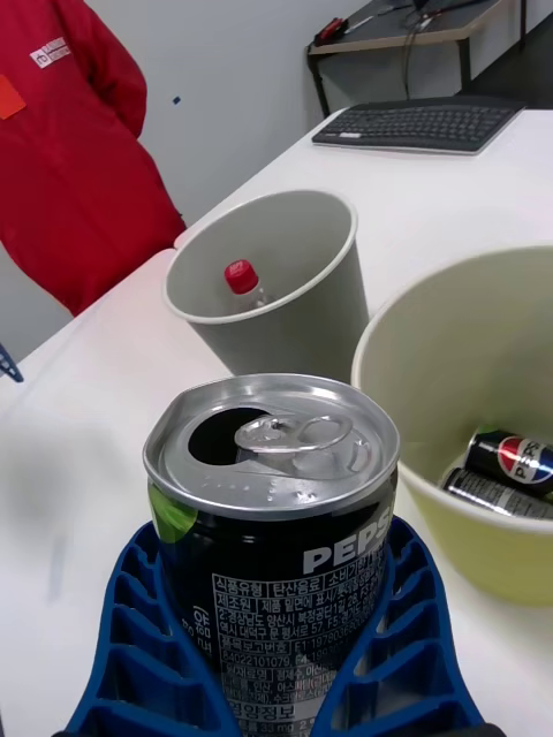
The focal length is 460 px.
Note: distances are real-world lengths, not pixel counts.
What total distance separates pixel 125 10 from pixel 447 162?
1.370 meters

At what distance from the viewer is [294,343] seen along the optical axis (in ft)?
1.373

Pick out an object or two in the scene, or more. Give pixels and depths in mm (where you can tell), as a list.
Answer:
- green bin (485, 347): 374 mm
- keyboard (416, 124): 928 mm
- can (278, 518)

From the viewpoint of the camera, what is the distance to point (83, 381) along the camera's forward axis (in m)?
0.795

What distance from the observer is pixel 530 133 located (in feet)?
2.607

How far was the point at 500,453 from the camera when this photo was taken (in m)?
0.399

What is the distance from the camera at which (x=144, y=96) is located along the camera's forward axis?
103.5 cm

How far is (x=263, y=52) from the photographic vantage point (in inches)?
74.20

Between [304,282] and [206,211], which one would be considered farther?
[206,211]

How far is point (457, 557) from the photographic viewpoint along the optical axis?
35.3 cm

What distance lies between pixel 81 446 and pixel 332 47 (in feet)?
6.569

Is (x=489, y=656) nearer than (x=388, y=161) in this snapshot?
Yes

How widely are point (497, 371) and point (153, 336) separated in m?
0.594

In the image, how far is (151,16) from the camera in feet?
5.182

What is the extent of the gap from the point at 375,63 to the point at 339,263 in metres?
2.367

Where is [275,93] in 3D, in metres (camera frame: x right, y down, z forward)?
(0.019, -1.244, 2.005)

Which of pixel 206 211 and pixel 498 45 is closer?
pixel 206 211

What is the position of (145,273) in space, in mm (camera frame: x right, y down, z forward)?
(-275, -215, 989)
